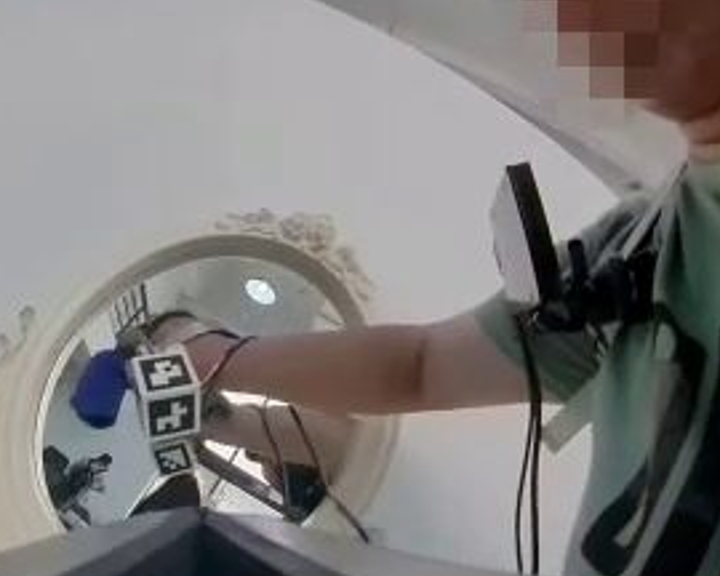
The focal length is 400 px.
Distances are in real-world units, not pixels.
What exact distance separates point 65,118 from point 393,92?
1025mm

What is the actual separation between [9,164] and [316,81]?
94.5 cm

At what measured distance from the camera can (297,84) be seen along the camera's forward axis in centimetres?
119.7

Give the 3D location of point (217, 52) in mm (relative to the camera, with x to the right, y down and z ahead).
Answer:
(-431, -831, 1233)

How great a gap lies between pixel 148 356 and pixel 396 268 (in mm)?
523

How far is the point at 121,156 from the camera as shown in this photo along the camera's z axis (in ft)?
2.535

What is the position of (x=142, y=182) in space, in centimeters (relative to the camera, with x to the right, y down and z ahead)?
(-43.6, -23.2, 74.0)

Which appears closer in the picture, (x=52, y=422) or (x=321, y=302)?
(x=52, y=422)

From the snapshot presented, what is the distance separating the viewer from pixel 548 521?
0.614 metres

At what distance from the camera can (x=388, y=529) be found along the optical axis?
0.525m

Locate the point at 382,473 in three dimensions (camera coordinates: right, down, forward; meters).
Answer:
(0.041, 0.246, 0.532)

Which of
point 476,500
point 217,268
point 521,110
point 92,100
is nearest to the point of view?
point 476,500

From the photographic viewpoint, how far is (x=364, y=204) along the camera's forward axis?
902 millimetres

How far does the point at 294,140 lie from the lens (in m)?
0.987

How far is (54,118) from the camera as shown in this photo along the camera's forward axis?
799 millimetres

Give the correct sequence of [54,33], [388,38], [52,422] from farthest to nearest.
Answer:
[388,38]
[54,33]
[52,422]

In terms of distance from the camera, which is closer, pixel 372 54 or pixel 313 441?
pixel 313 441

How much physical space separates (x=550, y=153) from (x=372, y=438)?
4.196 ft

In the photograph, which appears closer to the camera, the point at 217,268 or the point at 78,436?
the point at 78,436

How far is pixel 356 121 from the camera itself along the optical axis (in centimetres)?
113.3

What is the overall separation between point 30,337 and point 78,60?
1126 mm

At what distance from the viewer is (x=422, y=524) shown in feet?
1.788

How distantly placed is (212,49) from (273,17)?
0.513 m
